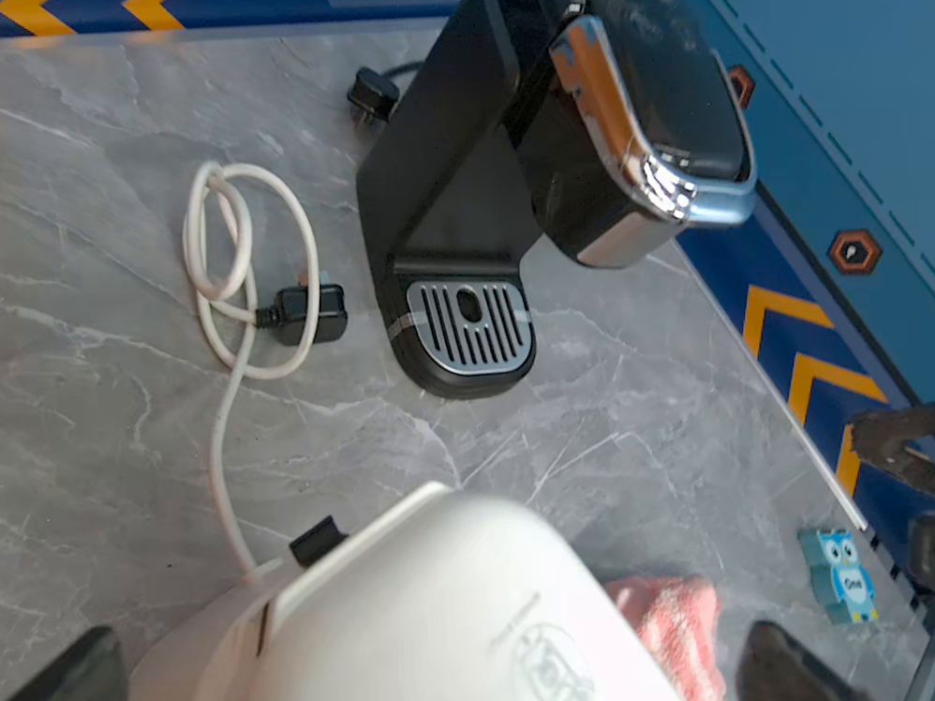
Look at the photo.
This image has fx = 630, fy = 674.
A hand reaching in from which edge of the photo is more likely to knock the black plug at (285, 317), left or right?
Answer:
left
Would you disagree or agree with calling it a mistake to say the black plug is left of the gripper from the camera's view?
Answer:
disagree
